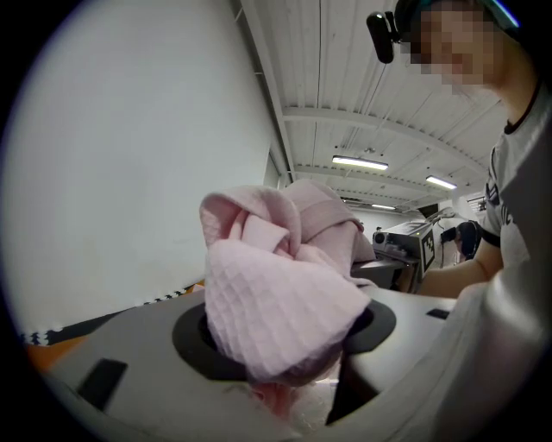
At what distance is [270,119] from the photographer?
2.112 meters

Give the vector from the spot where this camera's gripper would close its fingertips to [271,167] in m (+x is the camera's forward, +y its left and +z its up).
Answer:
(3.464, 0.274, 1.548)

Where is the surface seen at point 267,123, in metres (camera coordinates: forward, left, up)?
(2.026, 0.230, 1.753)

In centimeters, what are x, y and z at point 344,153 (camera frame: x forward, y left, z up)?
(322.9, -181.0, 188.9)

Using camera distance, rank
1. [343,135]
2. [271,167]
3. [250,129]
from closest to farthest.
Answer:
[250,129], [343,135], [271,167]

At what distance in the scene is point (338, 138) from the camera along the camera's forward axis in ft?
8.903

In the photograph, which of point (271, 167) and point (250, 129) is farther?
point (271, 167)

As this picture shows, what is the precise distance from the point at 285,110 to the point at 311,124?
71.9cm

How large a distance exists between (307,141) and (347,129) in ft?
3.403

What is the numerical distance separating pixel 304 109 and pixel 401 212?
20.109 ft

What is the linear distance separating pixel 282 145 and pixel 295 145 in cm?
37.6

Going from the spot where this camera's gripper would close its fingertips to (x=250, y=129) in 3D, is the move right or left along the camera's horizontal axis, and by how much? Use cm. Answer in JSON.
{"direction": "left", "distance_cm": 40.2}

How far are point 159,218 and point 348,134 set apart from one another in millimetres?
3527

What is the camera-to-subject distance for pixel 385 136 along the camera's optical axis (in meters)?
2.133

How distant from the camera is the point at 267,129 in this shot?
2.066 metres

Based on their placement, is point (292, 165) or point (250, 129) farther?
point (292, 165)

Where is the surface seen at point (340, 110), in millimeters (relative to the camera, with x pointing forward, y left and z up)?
(1855, -1100, 2013)

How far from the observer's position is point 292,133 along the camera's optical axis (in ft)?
9.297

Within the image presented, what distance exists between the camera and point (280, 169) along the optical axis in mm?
4141

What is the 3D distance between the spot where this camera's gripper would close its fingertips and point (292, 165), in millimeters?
4407

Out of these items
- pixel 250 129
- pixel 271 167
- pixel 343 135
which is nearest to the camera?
pixel 250 129

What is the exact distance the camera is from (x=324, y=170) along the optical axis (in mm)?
4340

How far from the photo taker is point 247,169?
1615 mm

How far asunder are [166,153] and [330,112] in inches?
102.16

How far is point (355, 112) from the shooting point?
71.00 inches
